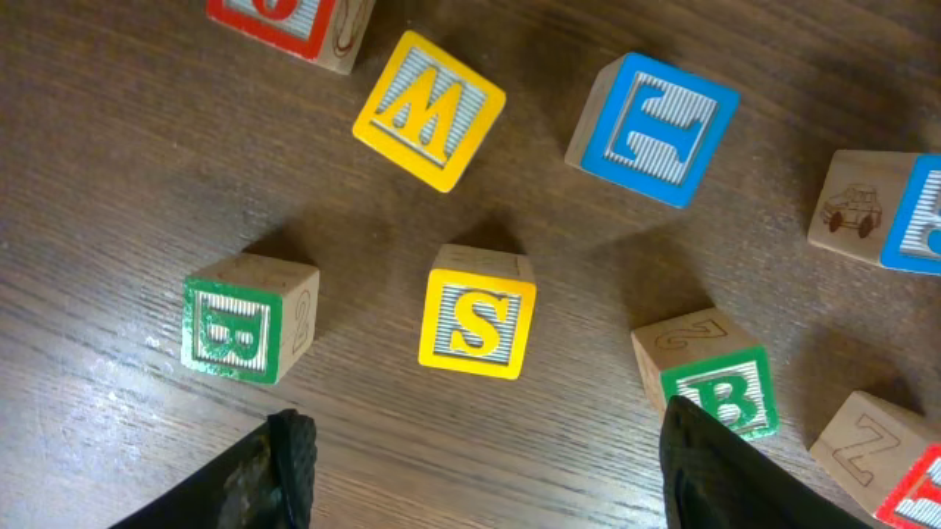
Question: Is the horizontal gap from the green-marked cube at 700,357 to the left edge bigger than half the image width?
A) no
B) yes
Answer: B)

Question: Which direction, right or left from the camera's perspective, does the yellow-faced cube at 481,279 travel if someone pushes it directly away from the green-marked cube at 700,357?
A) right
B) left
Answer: B)

